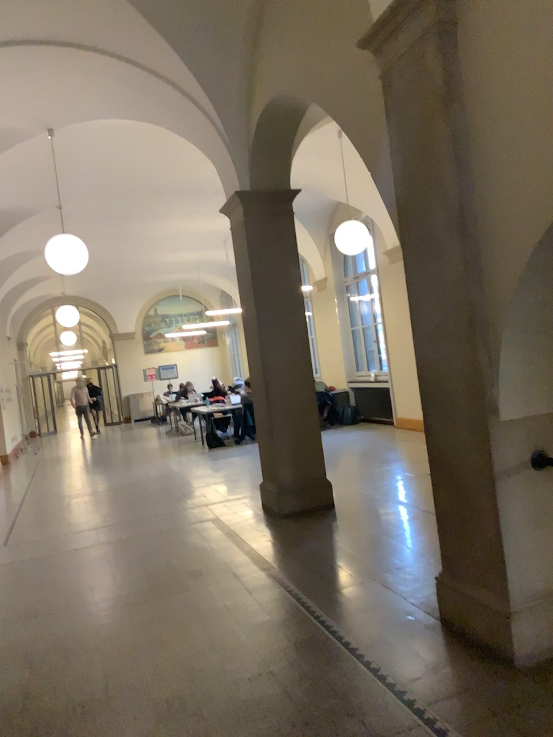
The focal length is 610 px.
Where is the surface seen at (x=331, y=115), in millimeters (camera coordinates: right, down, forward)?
(388, -1700, 4234)

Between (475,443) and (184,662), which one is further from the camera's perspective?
(184,662)

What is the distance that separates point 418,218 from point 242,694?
2.51 m

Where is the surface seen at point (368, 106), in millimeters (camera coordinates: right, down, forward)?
(572, -1556, 3742)

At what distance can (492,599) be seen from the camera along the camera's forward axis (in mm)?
2965

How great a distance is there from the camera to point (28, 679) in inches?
130

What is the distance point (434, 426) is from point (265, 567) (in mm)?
1959

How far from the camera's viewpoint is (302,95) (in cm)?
468

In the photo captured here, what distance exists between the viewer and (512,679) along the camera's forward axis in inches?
109

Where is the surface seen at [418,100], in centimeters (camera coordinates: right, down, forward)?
(71, -130, 306)

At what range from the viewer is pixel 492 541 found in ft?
9.80

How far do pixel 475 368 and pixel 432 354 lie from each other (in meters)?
0.29

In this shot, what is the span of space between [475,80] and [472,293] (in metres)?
0.97

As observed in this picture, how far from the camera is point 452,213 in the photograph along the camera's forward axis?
2.96 m

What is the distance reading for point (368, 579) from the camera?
4.11 m

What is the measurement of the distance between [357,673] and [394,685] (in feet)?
0.69

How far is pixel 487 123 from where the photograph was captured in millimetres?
2750

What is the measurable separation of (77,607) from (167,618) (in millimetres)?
801

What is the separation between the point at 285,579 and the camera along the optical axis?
13.9ft
